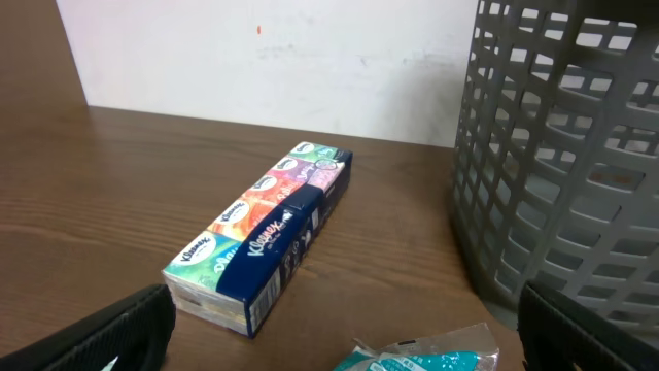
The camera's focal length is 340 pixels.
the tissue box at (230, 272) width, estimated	3.4 inches
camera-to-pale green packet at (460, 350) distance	7.1 inches
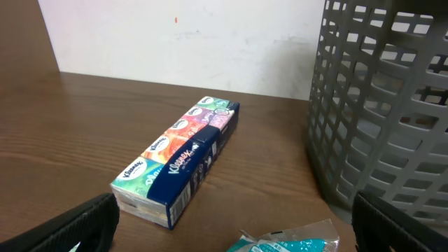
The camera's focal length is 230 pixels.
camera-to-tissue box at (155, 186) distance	9.8 inches
